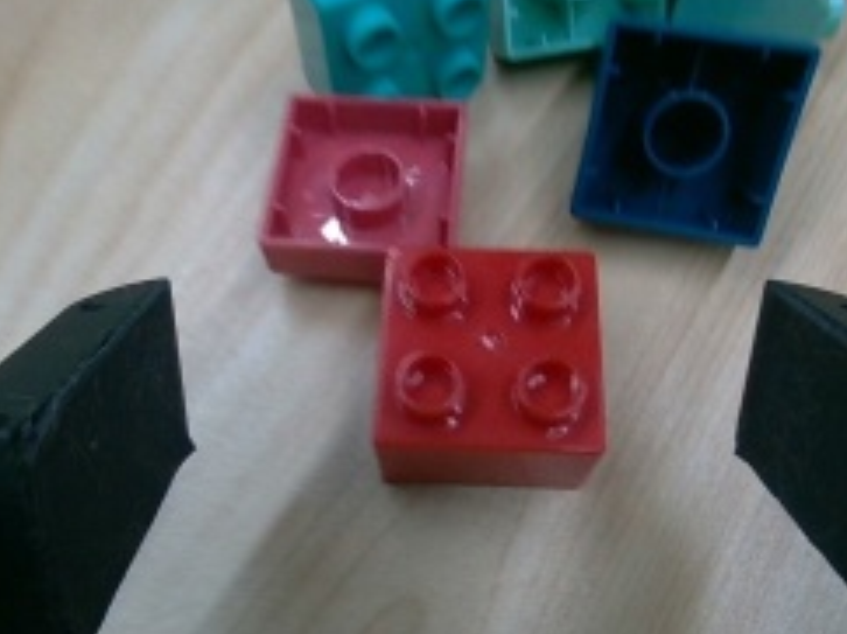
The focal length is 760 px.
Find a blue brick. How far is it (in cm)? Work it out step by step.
Position in the image: (701, 96)
Opposite edges: (591, 110), (786, 151)
Size in pixels = √((786 − 591)² + (151 − 110)²) = 199 px
True size ≈ 3.1 cm
Depth = focal length × true size ÷ size in pixels = 760 × 3.1 ÷ 199 = 11.8 cm
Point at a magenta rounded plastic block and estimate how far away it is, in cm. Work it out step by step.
Position in the image: (365, 187)
Opposite edges: (358, 282), (366, 100)
Size in pixels = √((366 − 358)² + (282 − 100)²) = 182 px
True size ≈ 3.3 cm
Depth = focal length × true size ÷ size in pixels = 760 × 3.3 ÷ 182 = 13.8 cm
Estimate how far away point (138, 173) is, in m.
0.148
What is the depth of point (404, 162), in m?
0.135
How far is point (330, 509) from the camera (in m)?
0.120
